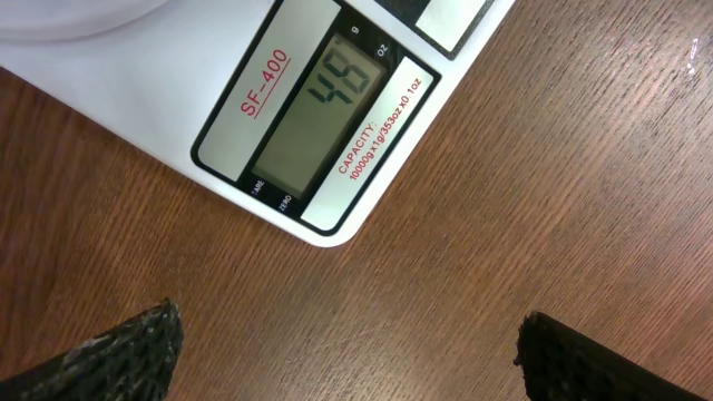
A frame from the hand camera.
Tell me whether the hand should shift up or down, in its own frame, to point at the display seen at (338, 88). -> up
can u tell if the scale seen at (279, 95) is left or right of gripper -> left
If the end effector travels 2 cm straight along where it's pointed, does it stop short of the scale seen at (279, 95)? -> yes
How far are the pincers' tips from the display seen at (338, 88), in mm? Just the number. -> 74
